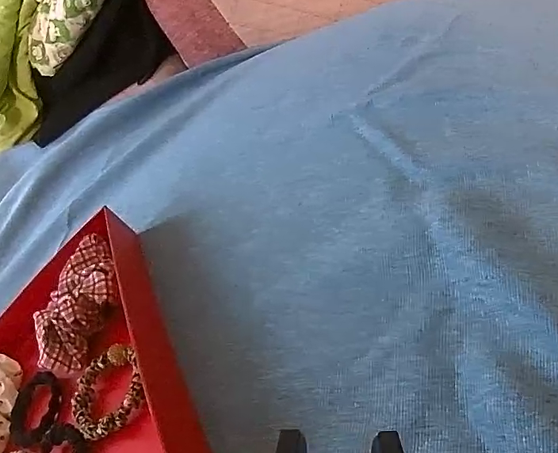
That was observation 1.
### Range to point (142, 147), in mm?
Around 457 mm.

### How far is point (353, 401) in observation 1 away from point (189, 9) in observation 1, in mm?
Around 463 mm.

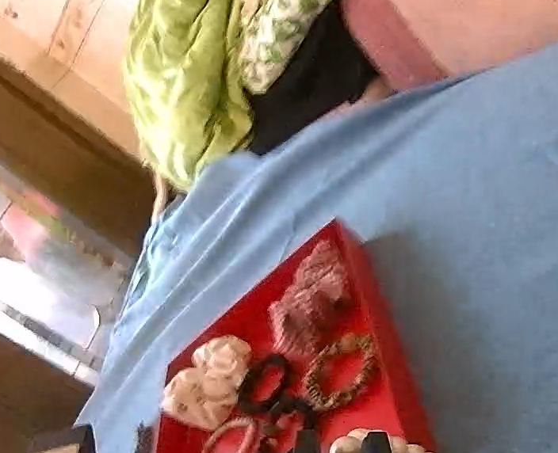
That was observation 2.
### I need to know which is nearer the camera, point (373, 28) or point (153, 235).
Point (373, 28).

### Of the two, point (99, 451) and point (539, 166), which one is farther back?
Point (99, 451).

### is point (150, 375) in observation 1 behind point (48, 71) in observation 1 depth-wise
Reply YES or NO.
NO.

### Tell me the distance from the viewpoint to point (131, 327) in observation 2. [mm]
Around 755 mm.

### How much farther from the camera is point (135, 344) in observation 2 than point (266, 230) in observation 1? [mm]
375 mm.

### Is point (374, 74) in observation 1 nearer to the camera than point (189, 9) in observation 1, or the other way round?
Point (374, 74) in observation 1.

